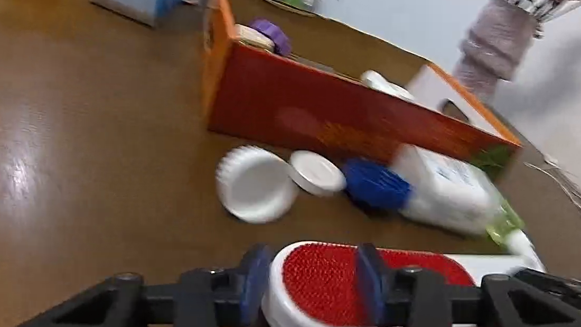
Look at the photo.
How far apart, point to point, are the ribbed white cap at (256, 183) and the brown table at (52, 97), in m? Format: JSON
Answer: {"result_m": 0.16}
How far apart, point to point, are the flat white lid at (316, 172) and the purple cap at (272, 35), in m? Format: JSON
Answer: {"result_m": 0.21}
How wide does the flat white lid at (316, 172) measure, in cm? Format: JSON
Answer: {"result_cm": 4}
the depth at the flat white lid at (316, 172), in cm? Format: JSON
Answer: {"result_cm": 28}
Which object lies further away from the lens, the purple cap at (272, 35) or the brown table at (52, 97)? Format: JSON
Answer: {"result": "purple cap"}
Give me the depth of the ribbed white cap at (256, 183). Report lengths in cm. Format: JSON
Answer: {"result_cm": 22}
